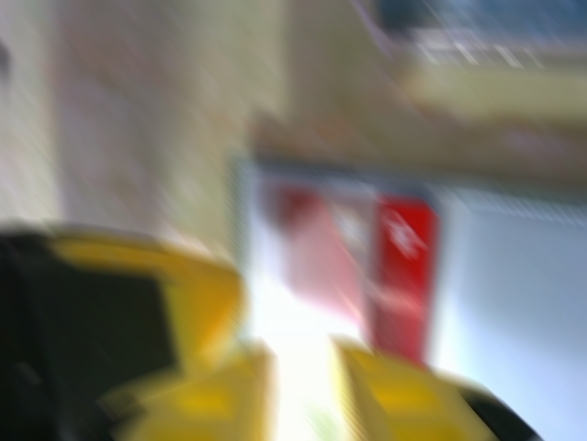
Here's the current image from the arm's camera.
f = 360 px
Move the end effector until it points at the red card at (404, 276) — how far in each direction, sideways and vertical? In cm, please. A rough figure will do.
right by 3cm; up by 1cm
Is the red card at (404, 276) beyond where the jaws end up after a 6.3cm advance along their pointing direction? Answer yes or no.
no
